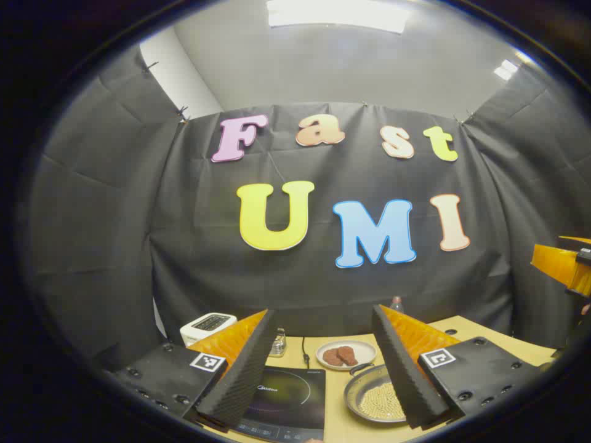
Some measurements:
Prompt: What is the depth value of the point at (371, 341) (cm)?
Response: 60.6 centimetres.

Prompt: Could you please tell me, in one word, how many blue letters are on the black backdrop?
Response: One

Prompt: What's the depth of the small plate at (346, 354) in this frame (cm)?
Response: 50.8 centimetres.

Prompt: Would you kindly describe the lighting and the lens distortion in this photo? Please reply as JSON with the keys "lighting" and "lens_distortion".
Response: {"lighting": "indoor, lit from overhead", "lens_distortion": "strong fisheye with dark corners"}

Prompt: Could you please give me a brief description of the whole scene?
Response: A wide-angle view shows a light-coloured table holding cooking items, with a gripper's dark and orange fingers in the foreground. Behind the table hangs a dark cloth decorated with large colourful letters. A pale ceiling with a bright light is visible above.

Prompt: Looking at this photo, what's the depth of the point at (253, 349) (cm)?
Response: 8.7 centimetres.

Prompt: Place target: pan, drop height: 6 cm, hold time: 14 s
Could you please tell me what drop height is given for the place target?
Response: The drop height given is 6 cm.

